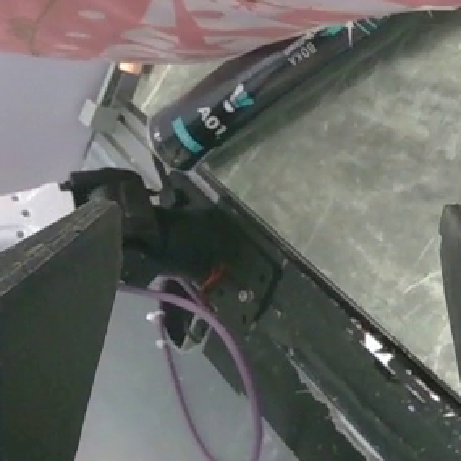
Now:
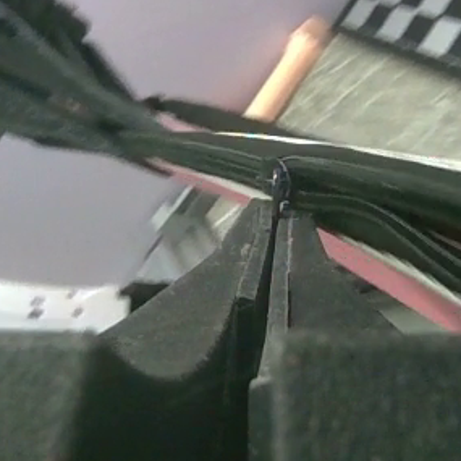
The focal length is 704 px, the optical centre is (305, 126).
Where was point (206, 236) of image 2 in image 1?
[135, 120]
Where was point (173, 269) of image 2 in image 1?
[111, 156]
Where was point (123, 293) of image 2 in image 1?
[65, 186]
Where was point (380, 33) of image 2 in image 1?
out of view
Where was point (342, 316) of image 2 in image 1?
on the gripper
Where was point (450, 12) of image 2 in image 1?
out of view
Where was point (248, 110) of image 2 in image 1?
out of view
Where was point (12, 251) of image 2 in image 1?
out of view
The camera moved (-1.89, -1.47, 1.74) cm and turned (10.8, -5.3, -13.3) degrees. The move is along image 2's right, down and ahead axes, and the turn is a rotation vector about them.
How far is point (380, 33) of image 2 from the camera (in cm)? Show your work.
Match in image 1: out of view, so can't triangulate
Depth by eye ~ 72.3 cm
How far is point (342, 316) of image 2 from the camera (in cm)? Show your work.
Match in image 1: it moves with the camera, so can't triangulate
Depth by eye ~ 8.4 cm
